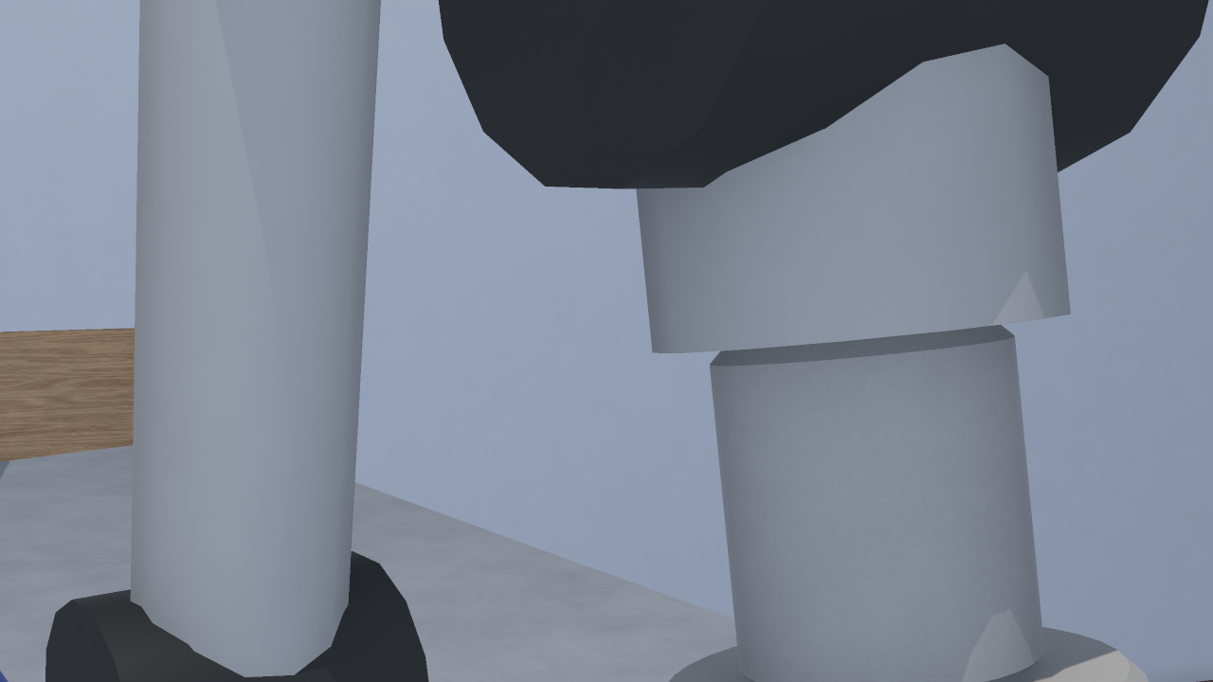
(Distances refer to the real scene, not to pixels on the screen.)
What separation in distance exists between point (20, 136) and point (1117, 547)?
7.143 feet

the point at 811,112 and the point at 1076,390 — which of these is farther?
the point at 1076,390

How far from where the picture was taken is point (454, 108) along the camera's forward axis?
8.364ft

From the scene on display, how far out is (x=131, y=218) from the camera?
2426mm

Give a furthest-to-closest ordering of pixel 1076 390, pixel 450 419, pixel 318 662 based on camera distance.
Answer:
1. pixel 1076 390
2. pixel 450 419
3. pixel 318 662

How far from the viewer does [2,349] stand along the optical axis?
198.2 cm

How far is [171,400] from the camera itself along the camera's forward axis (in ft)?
1.465

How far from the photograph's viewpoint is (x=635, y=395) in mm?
2707

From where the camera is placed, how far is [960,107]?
0.738 feet

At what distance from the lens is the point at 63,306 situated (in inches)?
95.04

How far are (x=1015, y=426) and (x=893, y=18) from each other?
0.235 ft

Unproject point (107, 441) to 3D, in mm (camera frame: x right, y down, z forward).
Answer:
(-669, 135, 2035)

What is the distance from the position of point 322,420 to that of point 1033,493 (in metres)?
2.686

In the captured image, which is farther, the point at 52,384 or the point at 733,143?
the point at 52,384

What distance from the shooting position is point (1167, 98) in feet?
9.640

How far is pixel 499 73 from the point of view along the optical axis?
0.248 meters

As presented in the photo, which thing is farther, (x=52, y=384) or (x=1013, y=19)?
(x=52, y=384)

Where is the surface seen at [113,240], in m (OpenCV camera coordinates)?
(-0.787, -0.161, 2.422)

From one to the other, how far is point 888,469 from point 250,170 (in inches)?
9.87

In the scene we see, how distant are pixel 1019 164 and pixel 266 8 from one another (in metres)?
0.251

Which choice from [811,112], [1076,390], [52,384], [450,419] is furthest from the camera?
[1076,390]

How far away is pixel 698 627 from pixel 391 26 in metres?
1.606

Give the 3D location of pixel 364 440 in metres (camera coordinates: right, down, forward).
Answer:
(-0.411, 0.170, 2.579)
